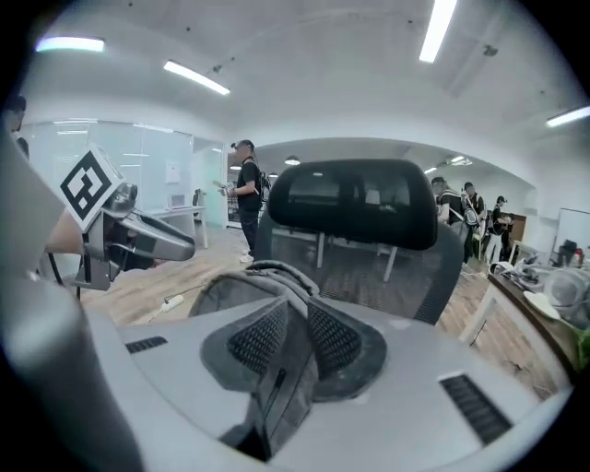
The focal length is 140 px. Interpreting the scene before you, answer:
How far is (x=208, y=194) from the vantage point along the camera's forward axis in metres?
3.710

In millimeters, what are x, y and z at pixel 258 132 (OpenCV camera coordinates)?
(-968, -2515, 3013)

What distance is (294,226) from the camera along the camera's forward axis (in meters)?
0.358

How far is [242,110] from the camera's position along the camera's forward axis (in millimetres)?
2919

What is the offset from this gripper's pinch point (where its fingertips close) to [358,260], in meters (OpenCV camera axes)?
(0.140, 0.009, 0.179)

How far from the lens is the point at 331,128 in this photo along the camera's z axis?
2.374m

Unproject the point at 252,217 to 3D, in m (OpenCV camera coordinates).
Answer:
(-0.561, -0.187, 1.692)

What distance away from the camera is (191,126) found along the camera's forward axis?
2.289 metres

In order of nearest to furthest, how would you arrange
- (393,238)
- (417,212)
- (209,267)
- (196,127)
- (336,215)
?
(417,212) < (393,238) < (336,215) < (209,267) < (196,127)

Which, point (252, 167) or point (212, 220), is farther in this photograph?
point (212, 220)

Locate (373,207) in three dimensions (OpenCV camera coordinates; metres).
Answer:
(0.145, -0.046, 0.242)

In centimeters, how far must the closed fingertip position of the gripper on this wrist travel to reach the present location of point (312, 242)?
24.1

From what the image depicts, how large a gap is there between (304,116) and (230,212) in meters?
3.512

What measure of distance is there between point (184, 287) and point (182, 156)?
2.832 m

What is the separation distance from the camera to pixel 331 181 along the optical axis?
0.933 feet

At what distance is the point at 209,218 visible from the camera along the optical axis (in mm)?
3919

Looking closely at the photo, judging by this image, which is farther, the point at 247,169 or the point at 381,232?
the point at 247,169

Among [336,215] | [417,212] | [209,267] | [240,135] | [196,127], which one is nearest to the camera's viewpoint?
[417,212]

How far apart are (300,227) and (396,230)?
0.213 m

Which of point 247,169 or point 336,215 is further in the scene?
point 247,169

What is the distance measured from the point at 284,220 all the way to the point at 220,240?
3.121 m

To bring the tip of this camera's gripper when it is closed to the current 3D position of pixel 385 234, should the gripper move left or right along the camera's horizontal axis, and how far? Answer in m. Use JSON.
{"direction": "right", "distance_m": 0.175}

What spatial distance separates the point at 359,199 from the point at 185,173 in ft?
12.235

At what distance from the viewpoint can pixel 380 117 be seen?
193.7 centimetres

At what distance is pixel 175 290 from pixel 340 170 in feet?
6.360

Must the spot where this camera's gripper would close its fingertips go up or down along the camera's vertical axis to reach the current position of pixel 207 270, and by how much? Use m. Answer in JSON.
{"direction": "down", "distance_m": 0.493}

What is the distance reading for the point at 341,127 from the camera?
2.291 m
